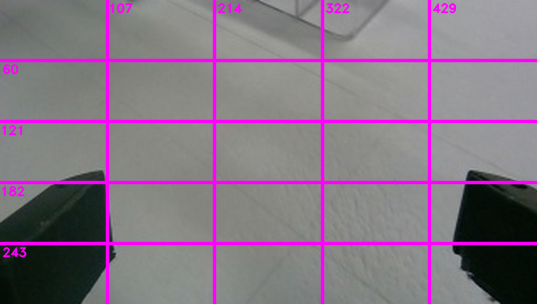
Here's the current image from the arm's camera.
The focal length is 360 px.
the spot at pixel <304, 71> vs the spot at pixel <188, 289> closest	the spot at pixel <188, 289>
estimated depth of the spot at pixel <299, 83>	23.5cm
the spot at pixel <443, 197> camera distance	18.8cm
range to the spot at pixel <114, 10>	29.1cm
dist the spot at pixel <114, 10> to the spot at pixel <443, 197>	27.7cm
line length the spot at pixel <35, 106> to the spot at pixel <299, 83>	18.5cm
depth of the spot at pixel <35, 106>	24.5cm
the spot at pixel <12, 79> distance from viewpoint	26.0cm
